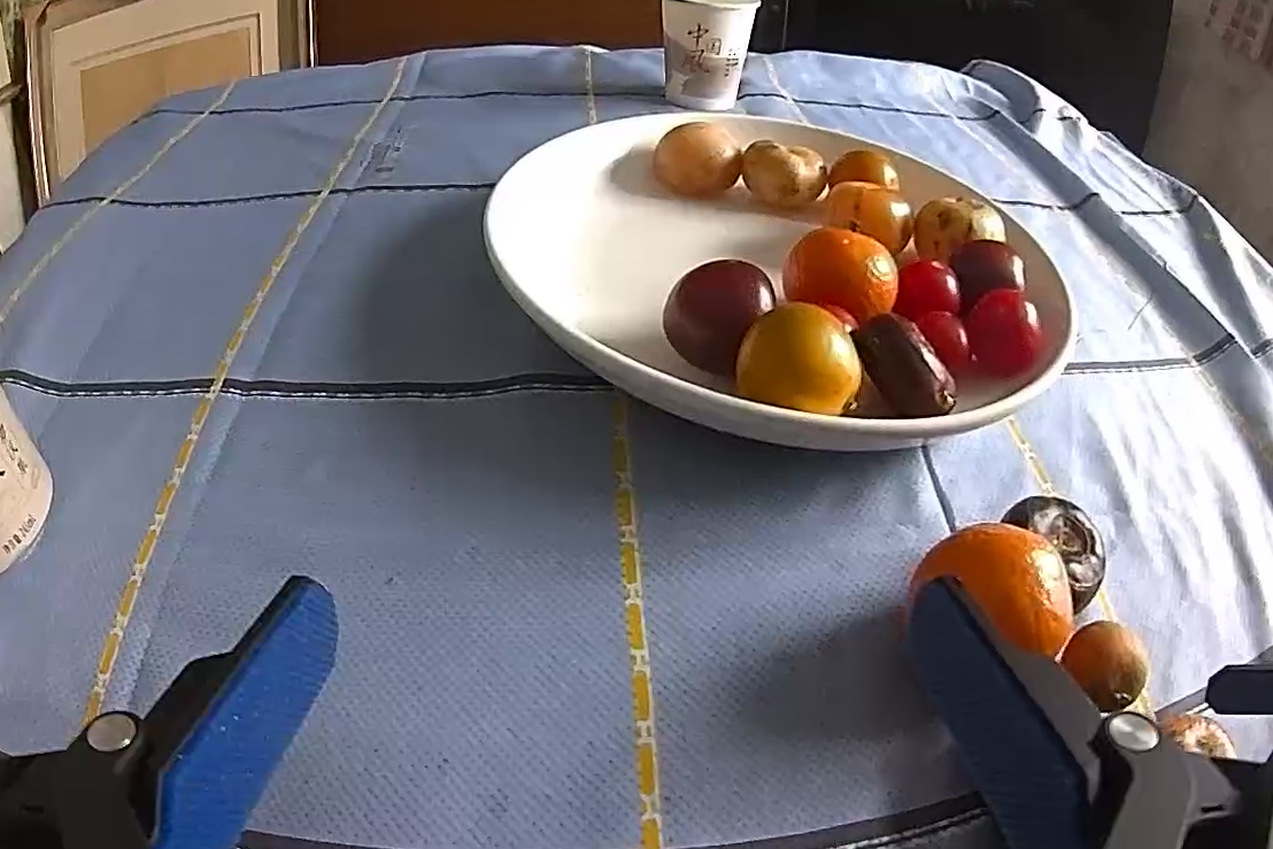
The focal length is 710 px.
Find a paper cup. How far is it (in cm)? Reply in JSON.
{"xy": [704, 22], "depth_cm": 44.1}
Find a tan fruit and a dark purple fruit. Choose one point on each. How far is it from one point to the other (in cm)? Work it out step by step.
Tan fruit: at (948, 224), depth ~ 29.0 cm
Dark purple fruit: at (711, 308), depth ~ 23.3 cm
Gap across the image ~ 12.7 cm
Depth gap = 29.0 - 23.3 = 5.7 cm
Total distance = sqrt(gap across the image**2 + depth gap**2) = sqrt(12.7**2 + 5.7**2) = 13.9 cm
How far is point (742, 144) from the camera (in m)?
0.38
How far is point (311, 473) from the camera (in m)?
0.22
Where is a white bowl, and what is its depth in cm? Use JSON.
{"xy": [589, 245], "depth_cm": 31.9}
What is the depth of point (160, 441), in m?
0.23
